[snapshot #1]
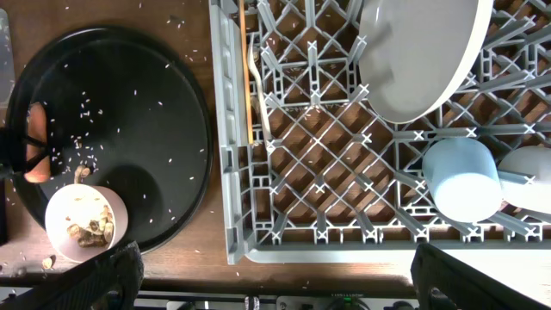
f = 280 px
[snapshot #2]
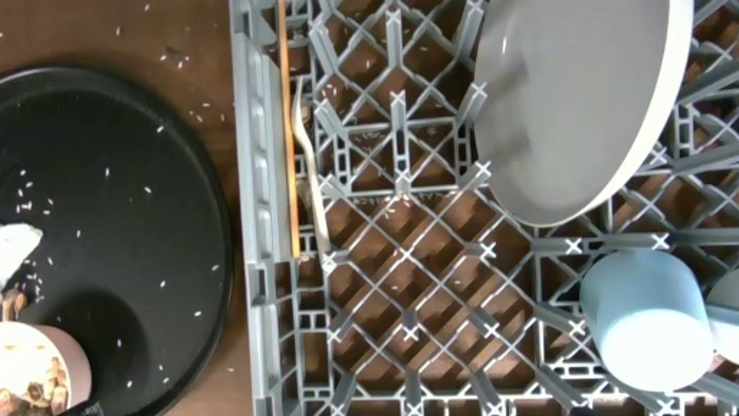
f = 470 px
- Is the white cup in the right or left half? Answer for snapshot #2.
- right
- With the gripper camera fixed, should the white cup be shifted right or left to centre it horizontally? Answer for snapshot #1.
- left
